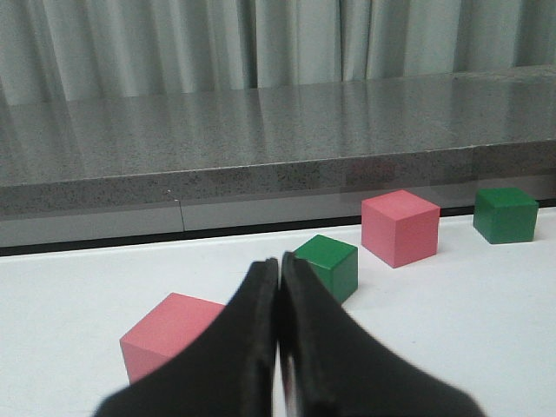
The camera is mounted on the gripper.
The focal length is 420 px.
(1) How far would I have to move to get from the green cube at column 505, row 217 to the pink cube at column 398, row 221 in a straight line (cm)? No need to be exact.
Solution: 14
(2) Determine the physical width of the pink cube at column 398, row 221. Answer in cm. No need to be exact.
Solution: 8
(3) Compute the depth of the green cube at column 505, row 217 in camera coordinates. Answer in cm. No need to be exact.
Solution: 48
